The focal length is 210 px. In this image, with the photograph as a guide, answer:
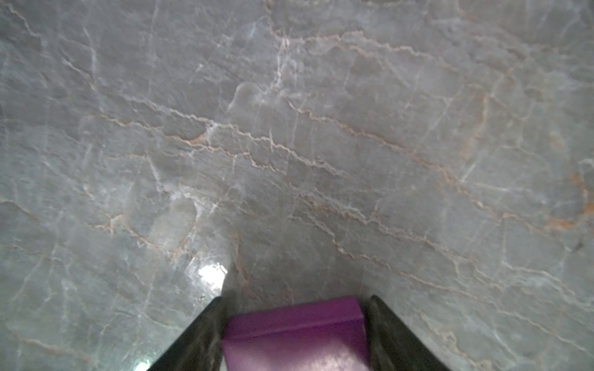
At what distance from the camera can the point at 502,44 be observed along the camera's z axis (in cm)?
8.6

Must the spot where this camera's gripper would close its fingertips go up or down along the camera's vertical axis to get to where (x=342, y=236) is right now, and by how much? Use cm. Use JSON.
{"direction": "up", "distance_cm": 3.0}

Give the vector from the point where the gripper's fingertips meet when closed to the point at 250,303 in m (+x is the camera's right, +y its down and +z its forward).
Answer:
(-0.021, 0.000, 0.001)

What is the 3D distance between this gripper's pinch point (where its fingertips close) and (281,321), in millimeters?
11

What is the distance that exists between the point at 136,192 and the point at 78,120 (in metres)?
0.036

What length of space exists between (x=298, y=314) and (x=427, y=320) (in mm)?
62

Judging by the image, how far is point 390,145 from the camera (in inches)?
3.52

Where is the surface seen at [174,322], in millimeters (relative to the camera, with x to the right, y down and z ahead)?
(-56, 59, 97)

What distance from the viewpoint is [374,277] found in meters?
0.096

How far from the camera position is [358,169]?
0.090m

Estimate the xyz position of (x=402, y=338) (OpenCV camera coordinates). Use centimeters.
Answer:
(3.5, 4.5, 6.7)

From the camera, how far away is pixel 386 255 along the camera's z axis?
0.311ft

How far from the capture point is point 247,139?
0.089m

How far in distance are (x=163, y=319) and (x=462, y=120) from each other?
158 millimetres

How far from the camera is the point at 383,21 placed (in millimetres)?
84

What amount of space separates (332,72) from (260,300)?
9.9cm

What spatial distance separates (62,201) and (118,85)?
0.176 ft

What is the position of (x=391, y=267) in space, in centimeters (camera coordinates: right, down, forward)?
(4.4, 3.5, 9.5)

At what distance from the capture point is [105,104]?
3.40 inches

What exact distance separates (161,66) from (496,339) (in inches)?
7.52

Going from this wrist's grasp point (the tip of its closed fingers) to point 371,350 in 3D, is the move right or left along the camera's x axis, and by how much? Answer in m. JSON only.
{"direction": "right", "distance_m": 0.032}

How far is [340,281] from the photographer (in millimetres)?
96
